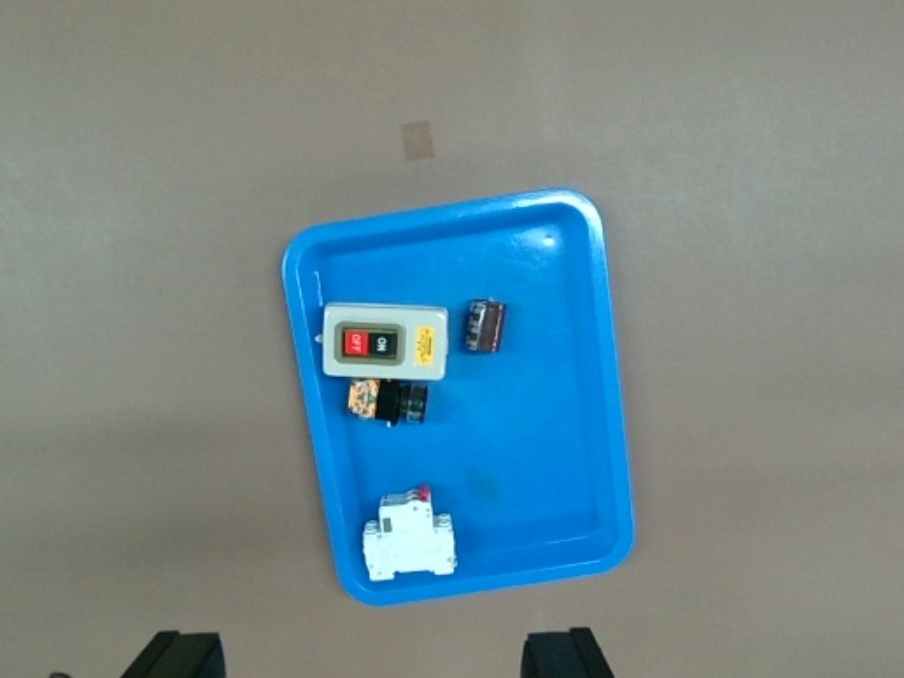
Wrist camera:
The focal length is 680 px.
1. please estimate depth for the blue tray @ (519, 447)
24 in
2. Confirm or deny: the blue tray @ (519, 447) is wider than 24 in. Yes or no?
No
